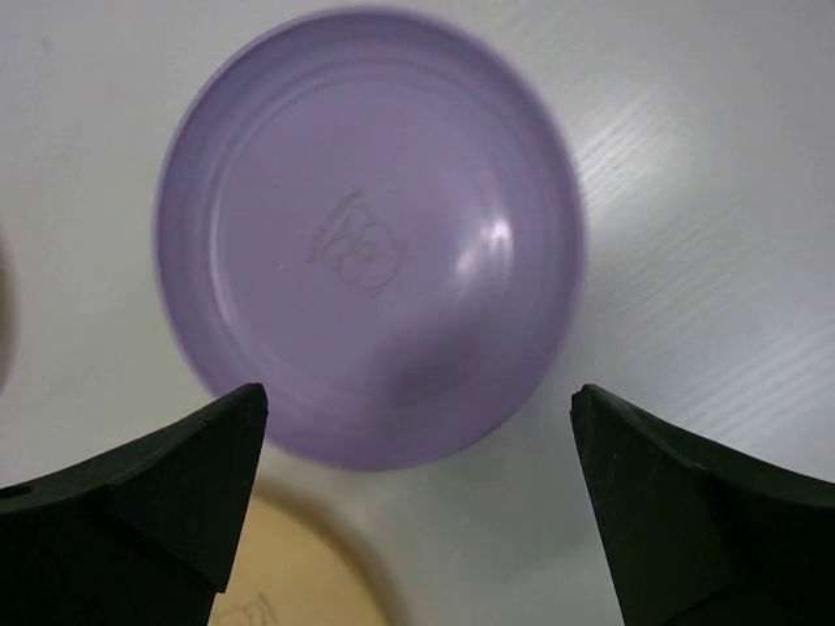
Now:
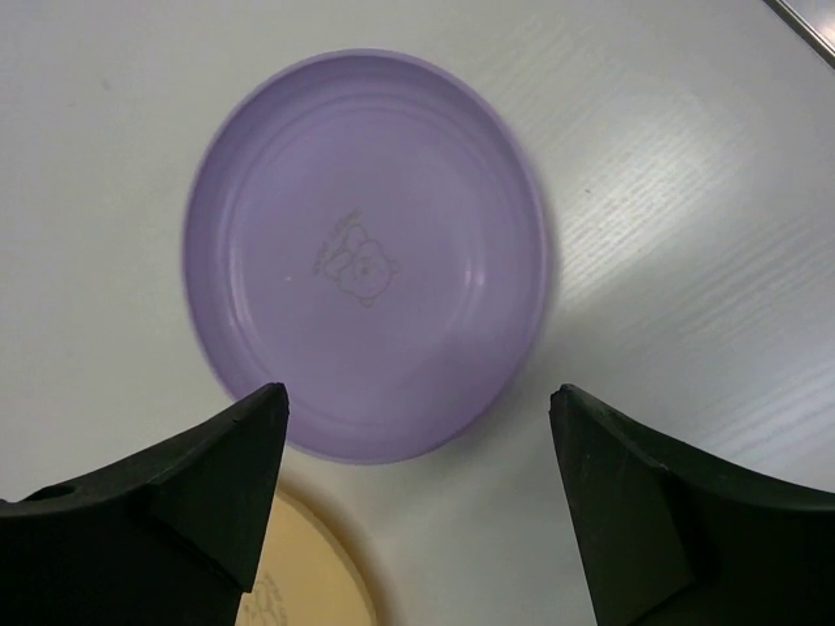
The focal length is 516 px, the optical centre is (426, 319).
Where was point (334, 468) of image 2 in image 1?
[340, 476]
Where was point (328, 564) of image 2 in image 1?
[337, 579]
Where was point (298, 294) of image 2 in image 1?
[291, 285]
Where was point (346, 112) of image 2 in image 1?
[342, 79]
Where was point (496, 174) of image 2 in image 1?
[517, 145]
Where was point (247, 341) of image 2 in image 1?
[234, 340]
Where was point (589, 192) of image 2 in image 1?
[617, 164]
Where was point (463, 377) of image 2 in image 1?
[486, 369]
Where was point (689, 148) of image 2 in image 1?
[725, 114]
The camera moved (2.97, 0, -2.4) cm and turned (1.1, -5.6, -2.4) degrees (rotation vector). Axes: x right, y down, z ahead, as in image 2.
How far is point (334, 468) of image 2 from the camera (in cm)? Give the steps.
In image 1: (340, 476)
Lens distortion: small
Without the rotation = (340, 476) rotated by (-1.1, 5.6, 2.4) degrees = (384, 482)
Shift in x = 384 - 334 = 50 px
Pixels from centre = 384 - 426 = -42 px
Depth = (focal length * move right - pixels from centre * move ahead) / shift = (516 * 2.97 - (-42) * (-2.4)) / 50 = (1532.52 - 100.8) / 50 = 1431.72 / 50 = 28.6 cm
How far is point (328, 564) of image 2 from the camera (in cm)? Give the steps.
In image 1: (337, 579)
Lens distortion: small
Without the rotation = (337, 579) rotated by (-1.1, 5.6, 2.4) degrees = (377, 585)
Shift in x = 377 - 328 = 49 px
Pixels from centre = 377 - 426 = -49 px
Depth = (focal length * move right - pixels from centre * move ahead) / shift = (516 * 2.97 - (-49) * (-2.4)) / 49 = (1532.52 - 117.6) / 49 = 1414.92 / 49 = 28.9 cm
